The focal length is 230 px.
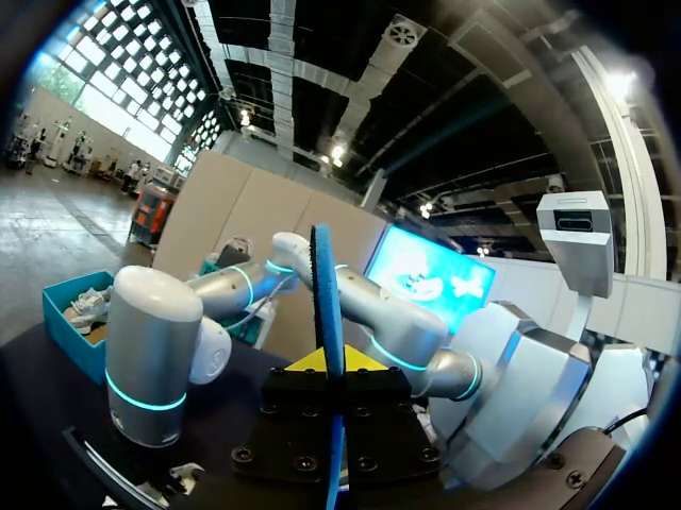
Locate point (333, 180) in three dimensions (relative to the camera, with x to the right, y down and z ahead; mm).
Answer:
(-192, -2919, 7828)

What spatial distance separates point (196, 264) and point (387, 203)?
22.650 ft

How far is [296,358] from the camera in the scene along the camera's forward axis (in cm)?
218.4

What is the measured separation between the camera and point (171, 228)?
2.12m

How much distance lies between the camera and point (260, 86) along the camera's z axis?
4.98 metres

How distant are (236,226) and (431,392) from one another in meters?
2.30

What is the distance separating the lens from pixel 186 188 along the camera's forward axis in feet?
6.98

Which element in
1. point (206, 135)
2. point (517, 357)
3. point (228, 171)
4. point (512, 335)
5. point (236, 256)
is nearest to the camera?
point (517, 357)

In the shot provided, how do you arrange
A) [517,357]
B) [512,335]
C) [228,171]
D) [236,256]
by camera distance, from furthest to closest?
[228,171] > [236,256] > [512,335] > [517,357]

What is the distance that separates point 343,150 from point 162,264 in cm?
610.0

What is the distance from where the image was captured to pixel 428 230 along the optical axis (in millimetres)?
7775

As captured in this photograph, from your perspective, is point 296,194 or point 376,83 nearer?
point 296,194

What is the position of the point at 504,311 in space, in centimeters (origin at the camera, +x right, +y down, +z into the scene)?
(39.5, 12.3, 42.0)

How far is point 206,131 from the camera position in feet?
20.25

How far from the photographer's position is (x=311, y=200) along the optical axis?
2.22 metres

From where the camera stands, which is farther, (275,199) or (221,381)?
(275,199)

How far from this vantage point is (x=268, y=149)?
7.53m

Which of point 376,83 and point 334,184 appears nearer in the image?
point 376,83

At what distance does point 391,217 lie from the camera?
791.6 cm

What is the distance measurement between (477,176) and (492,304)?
19.830ft

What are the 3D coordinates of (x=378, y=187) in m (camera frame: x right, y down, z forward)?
(1.245, -2.304, 6.790)

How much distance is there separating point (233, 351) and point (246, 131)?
346.67 inches

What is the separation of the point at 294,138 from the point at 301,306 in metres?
6.79
